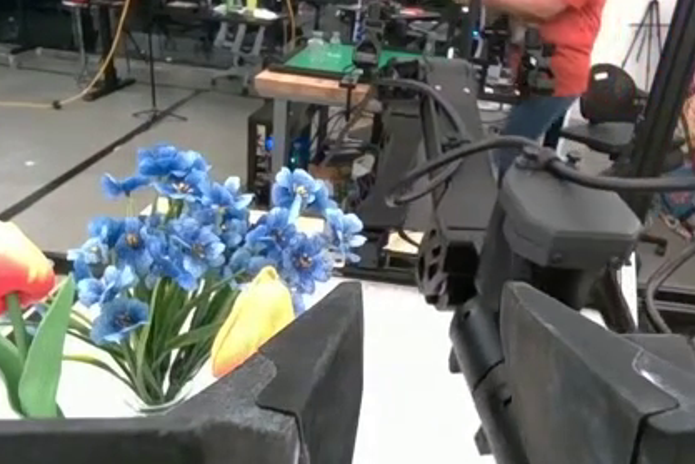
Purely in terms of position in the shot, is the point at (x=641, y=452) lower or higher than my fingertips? lower
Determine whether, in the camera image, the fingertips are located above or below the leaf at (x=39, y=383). above
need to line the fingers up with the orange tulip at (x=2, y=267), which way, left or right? left
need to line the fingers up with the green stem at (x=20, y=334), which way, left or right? left
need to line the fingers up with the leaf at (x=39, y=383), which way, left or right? left
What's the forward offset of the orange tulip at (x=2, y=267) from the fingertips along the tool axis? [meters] about 0.104 m
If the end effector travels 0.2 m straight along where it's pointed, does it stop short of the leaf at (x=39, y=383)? no
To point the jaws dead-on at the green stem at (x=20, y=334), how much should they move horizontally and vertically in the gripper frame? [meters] left 0.170 m and down 0.074 m
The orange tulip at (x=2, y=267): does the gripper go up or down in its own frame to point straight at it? down
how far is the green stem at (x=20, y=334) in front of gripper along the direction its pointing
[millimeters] about 105 mm
